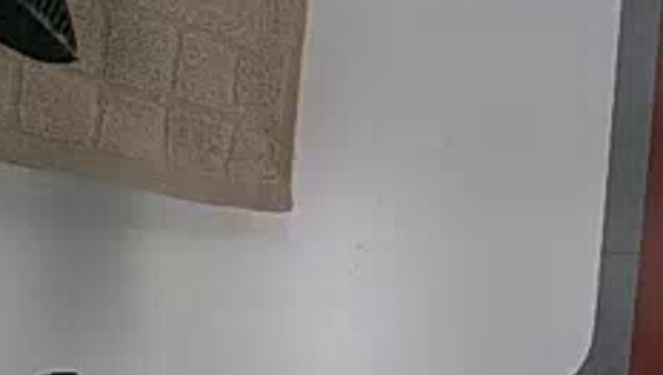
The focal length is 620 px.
Prompt: Does the point at column 655, row 78 sit beyond the 350 centimeters mark from the camera?
Response: No.

Prompt: How far off is the point at column 624, row 324 from whoever took this picture? [cm]
Response: 198.8 centimeters.

Prompt: Checking: how far is the point at column 352, row 259 from my camera right now? [cm]
Response: 32.6 centimeters.

Prompt: Could you figure out which of the point at column 381, row 115 and the point at column 127, row 90 is farther away?
Response: The point at column 381, row 115.

Prompt: Quick one: depth of the point at column 247, row 281? [cm]
Response: 29.1 centimeters.

Prompt: I need to know: is the point at column 190, row 144 over 10 centimeters from the camera?
Response: Yes.

